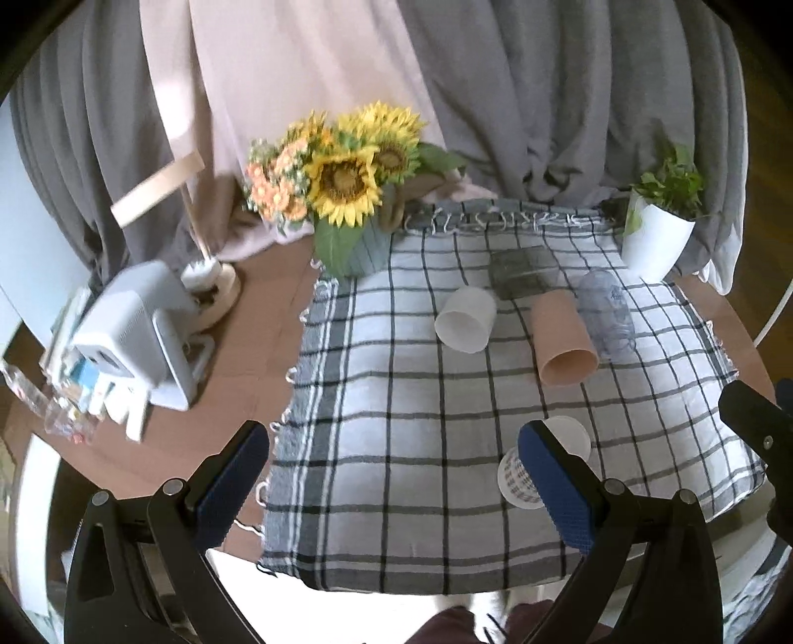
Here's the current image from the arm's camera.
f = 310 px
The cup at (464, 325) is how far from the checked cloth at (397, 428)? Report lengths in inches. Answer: approximately 5.5 inches
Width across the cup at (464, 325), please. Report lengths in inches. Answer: approximately 2.4 inches
